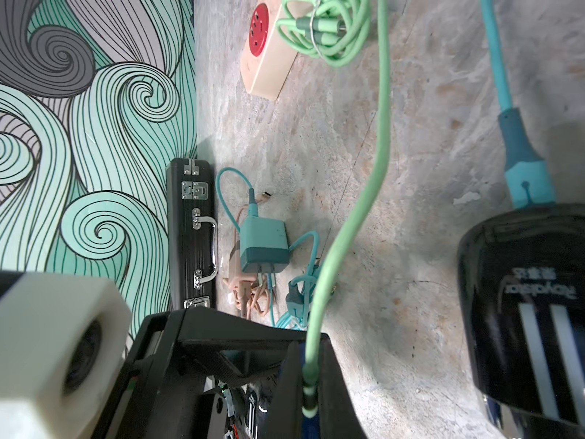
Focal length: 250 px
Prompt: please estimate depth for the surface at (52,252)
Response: Close to 52.7 cm.

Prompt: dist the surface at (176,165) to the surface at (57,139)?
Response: approx 28.4 cm

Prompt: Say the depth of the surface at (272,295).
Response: About 27.0 cm from the camera.

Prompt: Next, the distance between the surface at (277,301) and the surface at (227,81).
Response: roughly 31.4 cm

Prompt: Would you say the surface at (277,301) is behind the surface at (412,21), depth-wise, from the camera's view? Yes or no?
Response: yes

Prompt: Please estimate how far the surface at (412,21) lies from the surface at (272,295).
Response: Estimated: 24.1 cm.

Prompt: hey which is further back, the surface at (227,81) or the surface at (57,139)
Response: The surface at (57,139), by depth.

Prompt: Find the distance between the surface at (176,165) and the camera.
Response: I'd say 42.7 cm.

